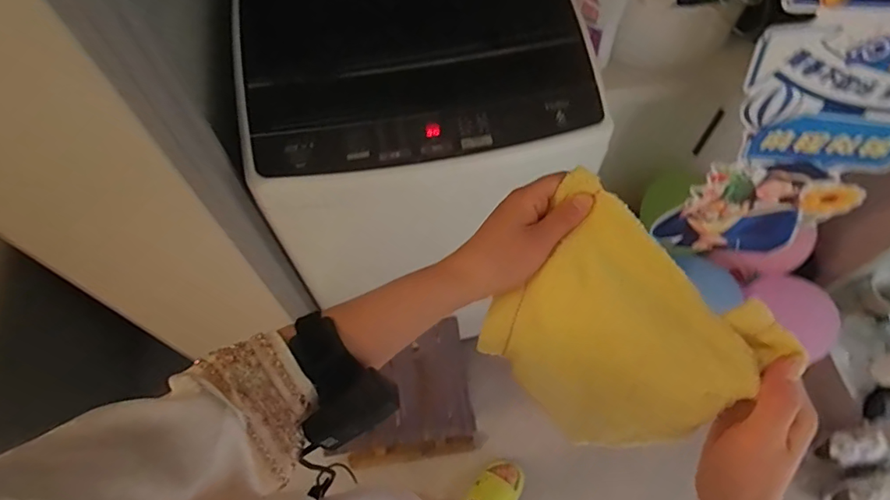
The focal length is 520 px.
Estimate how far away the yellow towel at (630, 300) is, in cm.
38.1
